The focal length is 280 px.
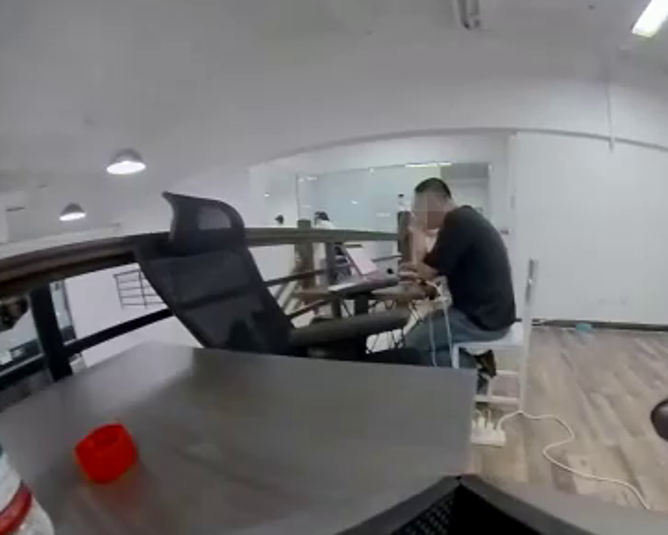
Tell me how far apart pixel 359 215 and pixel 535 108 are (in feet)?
10.008

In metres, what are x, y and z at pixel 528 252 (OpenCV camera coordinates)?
(1.947, -0.249, 2.446)

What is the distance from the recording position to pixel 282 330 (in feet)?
3.159

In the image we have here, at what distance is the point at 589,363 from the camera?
138.0 cm

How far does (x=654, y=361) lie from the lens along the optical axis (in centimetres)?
112.7

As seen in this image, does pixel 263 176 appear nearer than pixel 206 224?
No

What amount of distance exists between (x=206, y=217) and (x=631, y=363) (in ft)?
8.880

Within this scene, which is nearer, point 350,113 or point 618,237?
point 618,237

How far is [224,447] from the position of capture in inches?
9.54

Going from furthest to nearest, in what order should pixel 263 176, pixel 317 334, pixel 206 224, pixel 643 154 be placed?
1. pixel 263 176
2. pixel 643 154
3. pixel 206 224
4. pixel 317 334

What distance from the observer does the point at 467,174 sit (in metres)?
3.934

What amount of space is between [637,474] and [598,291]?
7.581ft

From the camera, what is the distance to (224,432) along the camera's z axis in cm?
26.7

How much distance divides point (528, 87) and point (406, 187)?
7.768ft

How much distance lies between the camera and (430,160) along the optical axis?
421.6cm

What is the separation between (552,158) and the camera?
2.255m

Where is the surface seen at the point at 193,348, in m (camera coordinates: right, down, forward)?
(-0.296, 0.151, 0.581)

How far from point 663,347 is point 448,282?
96.03 inches

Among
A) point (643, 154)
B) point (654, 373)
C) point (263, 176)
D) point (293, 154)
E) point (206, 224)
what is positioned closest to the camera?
point (206, 224)

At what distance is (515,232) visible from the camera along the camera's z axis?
2.514 metres

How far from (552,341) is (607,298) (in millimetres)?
957

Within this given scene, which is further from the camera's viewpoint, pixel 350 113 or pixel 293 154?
pixel 293 154

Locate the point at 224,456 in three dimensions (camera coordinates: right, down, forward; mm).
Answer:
(-111, 159, 228)
